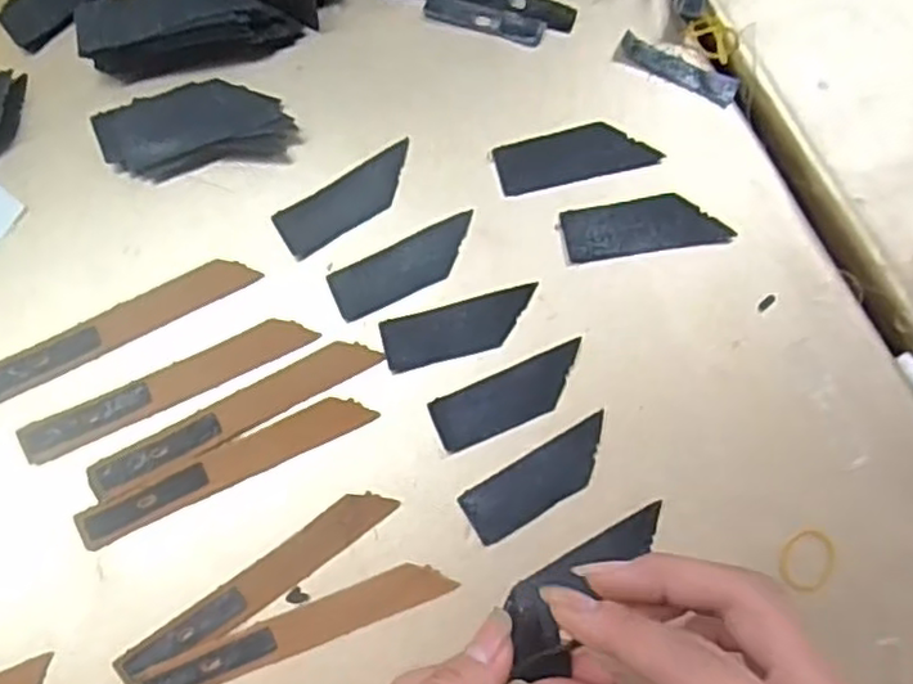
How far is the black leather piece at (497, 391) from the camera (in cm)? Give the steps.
Endpoints: (429, 412), (579, 346)
Real span: about 6.7 cm
Span in pixels = sqrt((579 - 429)^2 + (412 - 346)^2) = 164 px
Focal length: about 820 px
Depth = focal length * real span / span in pixels = 820 * 6.7 / 164 = 33.5 cm
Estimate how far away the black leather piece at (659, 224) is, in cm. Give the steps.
Endpoints: (564, 248), (728, 226)
Real span: about 6.9 cm
Span in pixels = sqrt((728 - 564)^2 + (248 - 226)^2) = 165 px
Depth = focal length * real span / span in pixels = 820 * 6.9 / 165 = 34.3 cm
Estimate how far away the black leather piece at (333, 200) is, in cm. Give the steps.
Endpoints: (273, 224), (409, 145)
Real span: about 6.7 cm
Span in pixels = sqrt((409 - 273)^2 + (224 - 145)^2) = 157 px
Depth = focal length * real span / span in pixels = 820 * 6.7 / 157 = 35.0 cm
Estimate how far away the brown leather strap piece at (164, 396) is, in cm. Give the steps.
Endpoints: (23, 449), (306, 328)
Real span: about 12.9 cm
Span in pixels = sqrt((306 - 23)^2 + (449 - 328)^2) = 308 px
Depth = focal length * real span / span in pixels = 820 * 12.9 / 308 = 34.3 cm
